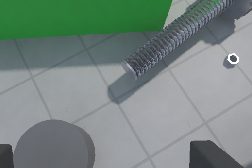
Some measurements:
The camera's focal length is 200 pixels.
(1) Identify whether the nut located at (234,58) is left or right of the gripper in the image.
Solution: From the hand's current position, the nut located at (234,58) is to the right.
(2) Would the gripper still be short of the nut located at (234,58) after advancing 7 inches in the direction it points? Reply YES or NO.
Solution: NO
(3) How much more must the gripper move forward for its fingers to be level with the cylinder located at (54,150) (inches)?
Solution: The axial distance from the jaws to the cylinder located at (54,150) is 1.1 inches.
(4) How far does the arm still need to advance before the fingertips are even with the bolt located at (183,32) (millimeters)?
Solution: In the pointing direction, the distance still to close between the jaws and the bolt located at (183,32) is 60 millimeters.
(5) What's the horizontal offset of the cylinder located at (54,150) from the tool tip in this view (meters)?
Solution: The horizontal offset in the image from the tool tip to the cylinder located at (54,150) is 0.034 meters to the left.
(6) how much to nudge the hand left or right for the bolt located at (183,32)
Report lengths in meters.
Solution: The TCP must translate sideways to align with the bolt located at (183,32), by 0.059 meters to the right.
